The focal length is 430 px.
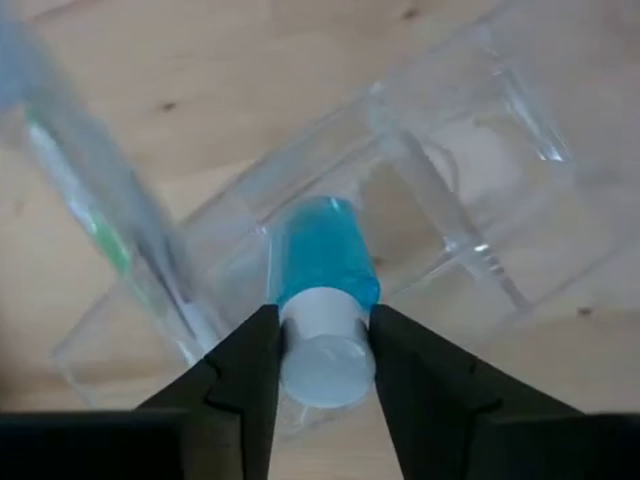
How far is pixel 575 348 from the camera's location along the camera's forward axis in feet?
0.600

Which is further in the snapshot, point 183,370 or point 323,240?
point 183,370

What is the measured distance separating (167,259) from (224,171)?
5.3 cm

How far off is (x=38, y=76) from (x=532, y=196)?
0.785ft

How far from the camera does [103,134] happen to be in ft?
0.679

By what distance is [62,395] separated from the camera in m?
0.238

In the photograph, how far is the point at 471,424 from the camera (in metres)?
0.061

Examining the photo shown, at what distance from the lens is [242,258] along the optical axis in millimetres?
203

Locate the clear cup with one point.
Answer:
[480, 200]

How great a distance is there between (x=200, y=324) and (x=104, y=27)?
15.1 cm

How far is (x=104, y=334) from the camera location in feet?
0.740

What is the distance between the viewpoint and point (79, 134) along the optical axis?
20.9 cm

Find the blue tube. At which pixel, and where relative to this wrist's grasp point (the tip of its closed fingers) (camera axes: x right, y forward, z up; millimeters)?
(323, 272), offset (0, 3, 12)

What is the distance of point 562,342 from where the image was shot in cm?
18.3

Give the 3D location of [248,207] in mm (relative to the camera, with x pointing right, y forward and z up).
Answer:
(-34, 200, 15)

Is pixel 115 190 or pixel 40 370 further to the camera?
pixel 40 370

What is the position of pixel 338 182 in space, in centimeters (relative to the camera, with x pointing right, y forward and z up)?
(0.7, 19.0, 2.5)

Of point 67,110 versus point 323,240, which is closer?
point 323,240

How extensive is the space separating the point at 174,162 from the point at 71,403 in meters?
0.156
